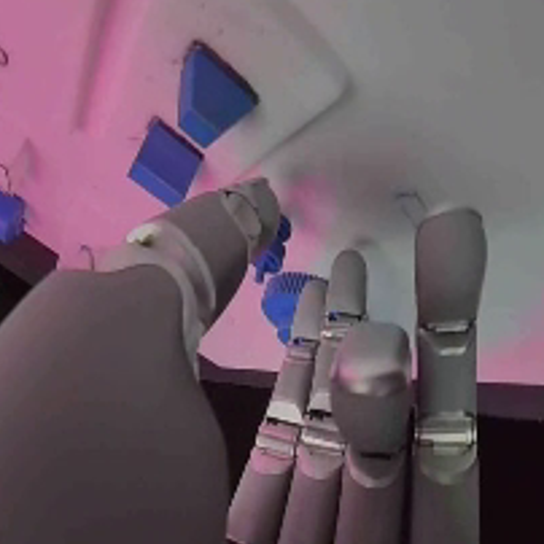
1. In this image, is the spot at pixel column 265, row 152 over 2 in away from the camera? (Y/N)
Y.
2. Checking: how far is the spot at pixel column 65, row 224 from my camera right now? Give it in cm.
The camera is 25 cm from the spot at pixel column 65, row 224.
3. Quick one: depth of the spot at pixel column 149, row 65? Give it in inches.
Approximately 4 in.
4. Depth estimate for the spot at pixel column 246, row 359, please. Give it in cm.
Estimated at 35 cm.
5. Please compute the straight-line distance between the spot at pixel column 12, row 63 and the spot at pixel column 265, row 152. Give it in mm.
About 109 mm apart.
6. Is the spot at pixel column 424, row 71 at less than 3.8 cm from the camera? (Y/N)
N.
